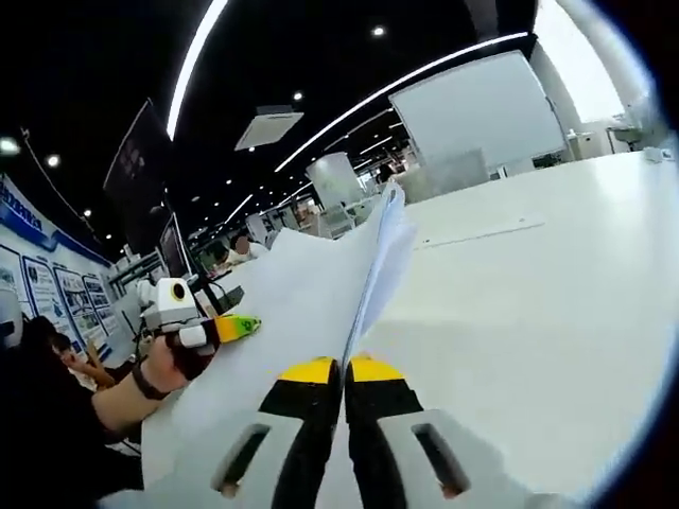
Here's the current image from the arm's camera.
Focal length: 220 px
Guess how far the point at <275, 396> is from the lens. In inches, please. Close to 2.7 in.
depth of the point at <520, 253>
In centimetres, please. Approximately 21.9 cm.
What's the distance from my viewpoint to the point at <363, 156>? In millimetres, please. I'd estimate 5450 mm.
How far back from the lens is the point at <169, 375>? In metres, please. Roughly 0.205 m from the viewpoint.
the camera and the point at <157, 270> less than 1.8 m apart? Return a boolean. false
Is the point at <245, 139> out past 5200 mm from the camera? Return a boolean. false
